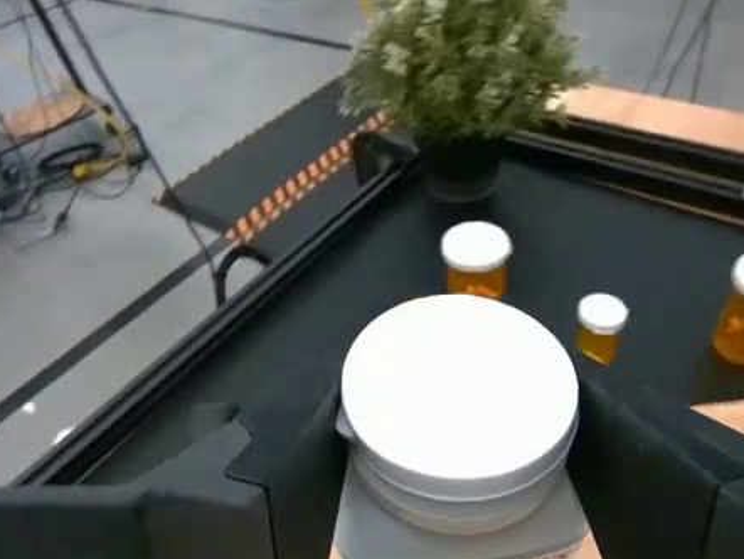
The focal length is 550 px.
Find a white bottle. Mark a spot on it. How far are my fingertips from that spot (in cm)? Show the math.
Where the fingertips would meet: at (449, 374), depth ≈ 11.0 cm
White bottle: at (458, 376), depth ≈ 8.9 cm
Forward = object depth - fingertip depth = 8.9 - 11.0 = -2.1 cm
Right of the fingertips ≈ 0.0 cm
Down from the fingertips ≈ -0.3 cm
Distance = √(forward² + right² + down²) = √((-2.1)² + 0.0² + (-0.3)²) = 2.1 cm
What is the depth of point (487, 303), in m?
0.101
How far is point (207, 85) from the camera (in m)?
2.743
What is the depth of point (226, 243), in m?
1.816
